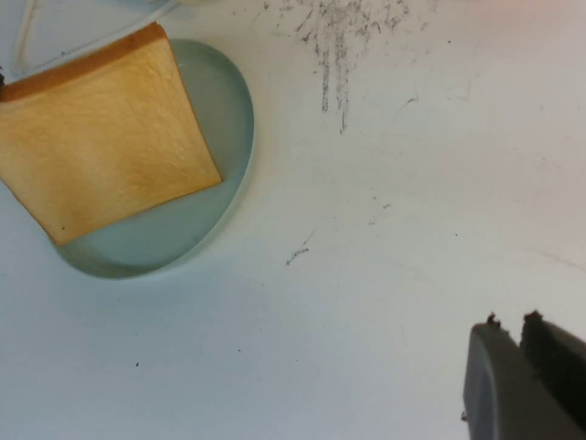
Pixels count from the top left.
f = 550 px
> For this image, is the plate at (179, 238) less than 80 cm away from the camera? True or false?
True.
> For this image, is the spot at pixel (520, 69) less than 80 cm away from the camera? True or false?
True.
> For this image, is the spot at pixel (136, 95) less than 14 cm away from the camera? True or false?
False.
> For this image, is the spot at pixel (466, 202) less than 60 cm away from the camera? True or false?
True.
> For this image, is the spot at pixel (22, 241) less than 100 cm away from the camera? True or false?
True.
